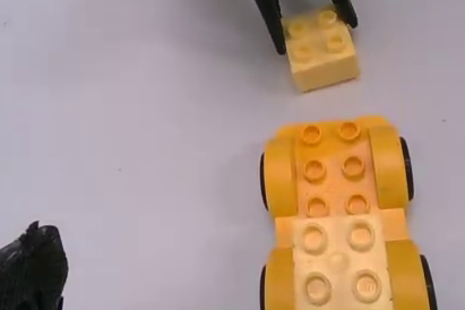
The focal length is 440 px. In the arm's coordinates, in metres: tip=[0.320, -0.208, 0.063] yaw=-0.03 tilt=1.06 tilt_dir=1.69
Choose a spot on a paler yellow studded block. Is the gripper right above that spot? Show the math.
Paler yellow studded block: pixel (343, 263)
Where the gripper would land: (325, 294)
Offset right in the picture ≈ 0.006 m
Offset up in the picture ≈ 0.009 m
Picture right, in the arm's axes = (cos(yaw), sin(yaw)) = (cos(-0.03), sin(-0.03)) = (1.000, -0.030)
Picture up, in the arm's axes = (-sin(yaw), cos(yaw)) = (0.030, 1.000)
Move = offset right × picture right + offset up × picture up = 0.006 × (1.000, -0.030) + 0.009 × (0.030, 1.000) = (0.006, 0.009) m
Goal = tip + move = (0.320, -0.208) + (0.006, 0.009) = (0.326, -0.199) m
Length of the move = √(0.006² + 0.009²) = 0.011 m
Lined up (within 0.02 m)? 0.011 < 0.02, so yes
